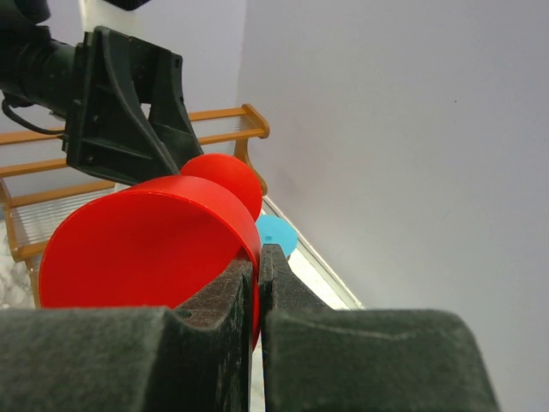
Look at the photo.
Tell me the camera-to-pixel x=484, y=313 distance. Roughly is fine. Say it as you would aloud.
Twenty-three inches.
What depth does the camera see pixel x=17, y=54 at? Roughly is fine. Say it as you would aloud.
Ten inches.
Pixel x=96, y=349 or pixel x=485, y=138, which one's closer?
Pixel x=96, y=349.
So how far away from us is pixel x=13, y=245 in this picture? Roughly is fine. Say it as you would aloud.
Twenty-one inches.
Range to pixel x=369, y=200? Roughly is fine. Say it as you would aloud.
Twenty-eight inches.
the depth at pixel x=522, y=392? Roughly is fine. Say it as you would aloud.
Twenty-two inches.
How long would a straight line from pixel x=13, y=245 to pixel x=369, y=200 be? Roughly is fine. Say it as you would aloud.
Twenty-six inches.
